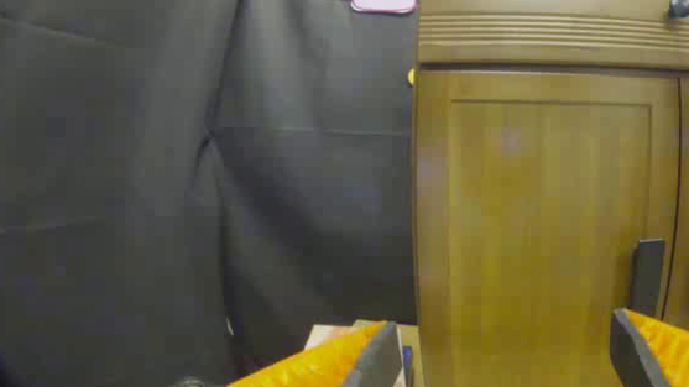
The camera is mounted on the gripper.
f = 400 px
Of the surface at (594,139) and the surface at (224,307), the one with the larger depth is the surface at (224,307).
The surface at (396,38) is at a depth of 943 mm.
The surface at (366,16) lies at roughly 956 mm from the camera.
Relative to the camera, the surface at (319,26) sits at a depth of 970 mm.
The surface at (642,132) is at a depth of 327 mm.
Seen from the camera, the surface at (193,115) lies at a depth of 867 mm.
